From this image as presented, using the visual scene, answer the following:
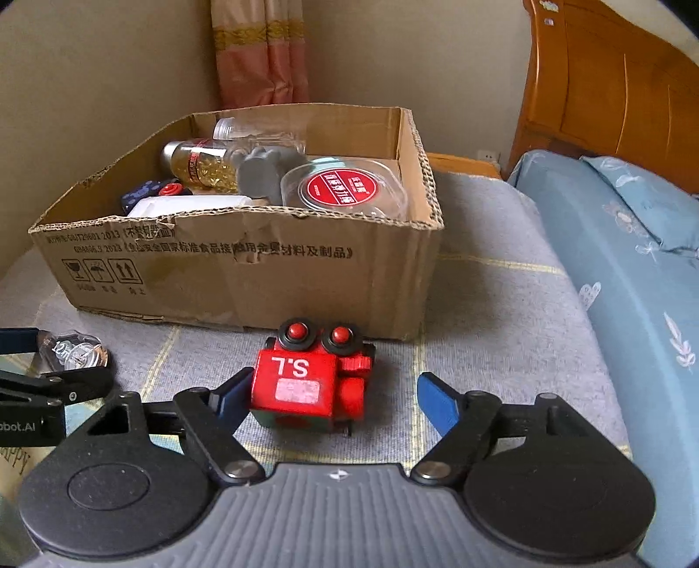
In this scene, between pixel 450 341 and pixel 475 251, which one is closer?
pixel 450 341

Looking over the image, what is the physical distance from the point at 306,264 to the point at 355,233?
0.027 meters

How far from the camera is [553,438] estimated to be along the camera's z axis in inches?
2.34

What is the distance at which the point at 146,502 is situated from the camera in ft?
0.135

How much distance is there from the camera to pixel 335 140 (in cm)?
32.2

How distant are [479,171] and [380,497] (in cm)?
39.1

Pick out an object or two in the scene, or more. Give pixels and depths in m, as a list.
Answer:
- cardboard box (245, 271): 0.146 m
- blanket (502, 306): 0.198 m
- red toy train (313, 380): 0.121 m
- tape dispenser (72, 354): 0.150 m

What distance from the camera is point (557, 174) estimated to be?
2.130ft

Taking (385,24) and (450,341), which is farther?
(385,24)

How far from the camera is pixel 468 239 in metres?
0.248

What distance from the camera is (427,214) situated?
0.434ft

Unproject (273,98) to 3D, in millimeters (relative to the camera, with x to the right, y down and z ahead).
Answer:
(-169, -512, 697)

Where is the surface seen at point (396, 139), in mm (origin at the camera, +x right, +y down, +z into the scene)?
(59, -172, 316)

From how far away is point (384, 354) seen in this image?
173 millimetres

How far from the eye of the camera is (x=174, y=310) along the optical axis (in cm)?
17.3

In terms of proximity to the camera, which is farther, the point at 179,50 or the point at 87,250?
the point at 179,50

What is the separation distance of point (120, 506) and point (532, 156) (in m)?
1.030

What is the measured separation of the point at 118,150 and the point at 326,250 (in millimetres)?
560
